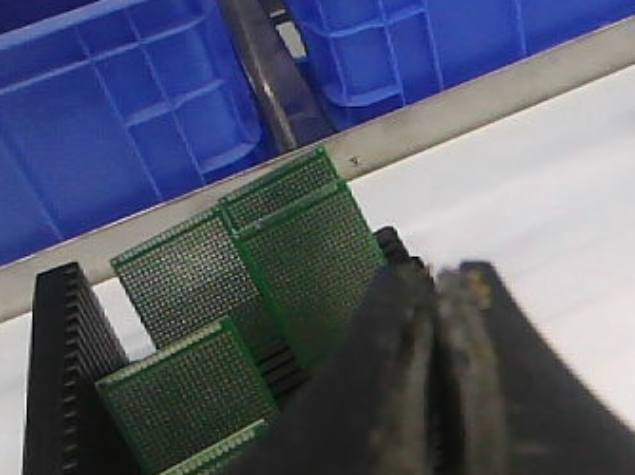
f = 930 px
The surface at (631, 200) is zero centimetres above the table.
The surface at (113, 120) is ten centimetres above the table.
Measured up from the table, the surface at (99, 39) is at sixteen centimetres.
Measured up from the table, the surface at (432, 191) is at zero centimetres.
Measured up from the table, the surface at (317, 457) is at twenty-nine centimetres.
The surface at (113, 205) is four centimetres above the table.
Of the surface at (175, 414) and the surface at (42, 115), the surface at (42, 115) is higher.
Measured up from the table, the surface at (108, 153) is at eight centimetres.
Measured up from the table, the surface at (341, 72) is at seven centimetres.
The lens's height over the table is thirty-four centimetres.
